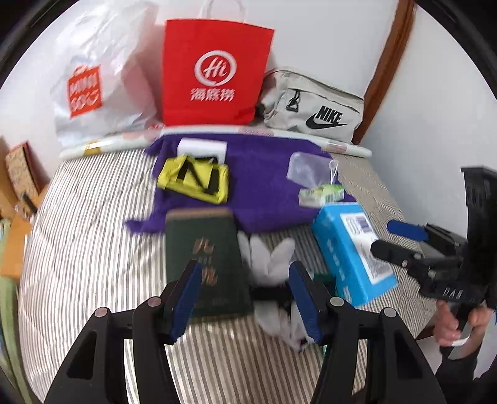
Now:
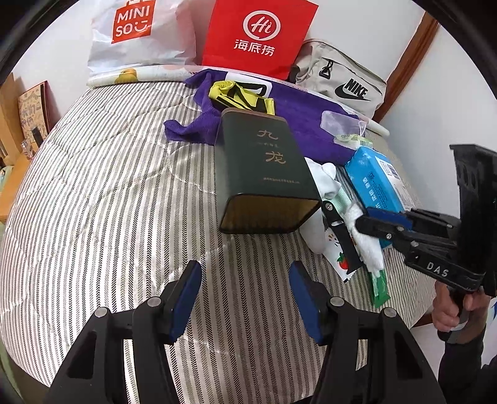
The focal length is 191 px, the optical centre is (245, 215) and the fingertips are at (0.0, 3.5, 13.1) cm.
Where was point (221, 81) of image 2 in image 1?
[170, 162]
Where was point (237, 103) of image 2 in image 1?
[187, 188]
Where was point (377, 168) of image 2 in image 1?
[341, 230]
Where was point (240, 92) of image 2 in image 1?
[192, 167]
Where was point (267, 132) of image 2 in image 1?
[204, 240]
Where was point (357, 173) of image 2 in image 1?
[322, 235]
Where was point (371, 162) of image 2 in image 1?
[334, 223]
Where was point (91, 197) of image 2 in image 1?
[81, 294]
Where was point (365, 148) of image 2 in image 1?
[329, 207]
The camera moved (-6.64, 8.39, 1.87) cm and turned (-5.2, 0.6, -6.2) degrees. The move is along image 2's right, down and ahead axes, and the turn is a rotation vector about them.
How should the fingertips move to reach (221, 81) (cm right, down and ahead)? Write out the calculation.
In image 1: (170, 162)
Lens distortion: too large to triangulate
Depth ≈ 23.1 cm
Right of the camera ≈ -3.5 cm
Down from the camera ≈ -19.8 cm
From the fingertips = (right, down, depth) - fingertips = (-3.5, -19.8, 23.1) - (0.0, 3.5, 13.1) = (-3.5, -23.3, 10.0) cm
Between the fingers? no
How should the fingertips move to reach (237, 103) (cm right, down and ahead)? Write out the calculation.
In image 1: (187, 188)
Lens distortion: too large to triangulate
Depth ≈ 23.0 cm
Right of the camera ≈ -1.0 cm
Down from the camera ≈ -15.3 cm
From the fingertips = (right, down, depth) - fingertips = (-1.0, -15.3, 23.0) - (0.0, 3.5, 13.1) = (-1.0, -18.8, 9.9) cm
Between the fingers? no
